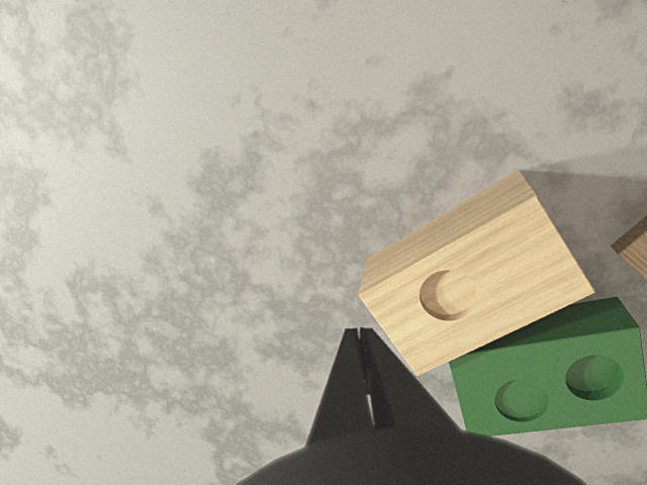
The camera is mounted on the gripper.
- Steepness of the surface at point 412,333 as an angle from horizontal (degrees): 0
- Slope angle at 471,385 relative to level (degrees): 0
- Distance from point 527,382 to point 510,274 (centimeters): 7
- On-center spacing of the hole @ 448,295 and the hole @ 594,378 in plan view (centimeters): 8
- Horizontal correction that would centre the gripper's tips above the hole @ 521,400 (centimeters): 10
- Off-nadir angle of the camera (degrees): 24
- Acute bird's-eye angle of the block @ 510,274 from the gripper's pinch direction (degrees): 35
